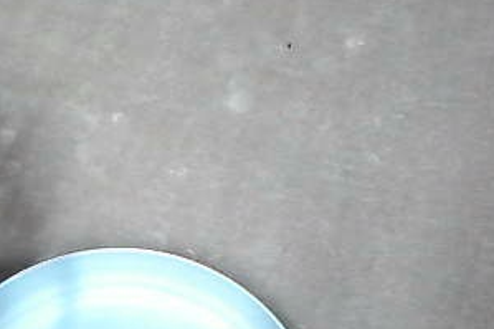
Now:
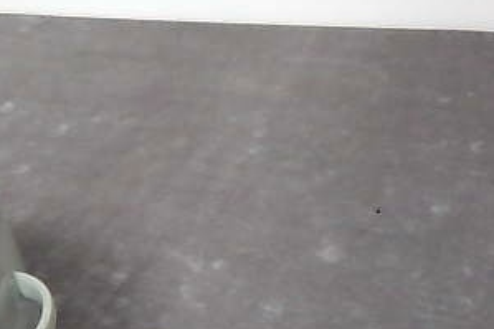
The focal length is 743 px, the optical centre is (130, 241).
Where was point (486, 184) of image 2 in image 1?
[404, 10]
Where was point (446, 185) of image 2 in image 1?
[363, 12]
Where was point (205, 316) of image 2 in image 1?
[105, 183]
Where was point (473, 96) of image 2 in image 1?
out of view
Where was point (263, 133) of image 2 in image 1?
out of view
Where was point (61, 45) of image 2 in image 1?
out of view
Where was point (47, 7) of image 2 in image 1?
out of view
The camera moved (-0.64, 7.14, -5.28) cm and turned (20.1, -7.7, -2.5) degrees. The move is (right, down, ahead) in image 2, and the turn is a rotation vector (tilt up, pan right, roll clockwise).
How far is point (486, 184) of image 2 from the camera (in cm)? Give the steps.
Same point in image 1: (404, 10)
Lens distortion: small
Without the rotation = (404, 10) rotated by (-20.1, 7.7, 2.5) degrees = (514, 287)
Shift in y = 287 - 184 = 103 px
Pixels from centre = 287 - 241 = 46 px
Depth = (focal length * move down - pixels from centre * move ahead) / shift = (743 * 7.14 - 46 * (-5.28)) / 103 = (5305.02 - (-242.88)) / 103 = 5547.9 / 103 = 53.9 cm
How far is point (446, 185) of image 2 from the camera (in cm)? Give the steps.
Same point in image 1: (363, 12)
Lens distortion: small
Without the rotation = (363, 12) rotated by (-20.1, 7.7, 2.5) degrees = (471, 288)
Shift in y = 288 - 185 = 103 px
Pixels from centre = 288 - 241 = 47 px
Depth = (focal length * move down - pixels from centre * move ahead) / shift = (743 * 7.14 - 47 * (-5.28)) / 103 = (5305.02 - (-248.16)) / 103 = 5553.18 / 103 = 53.9 cm
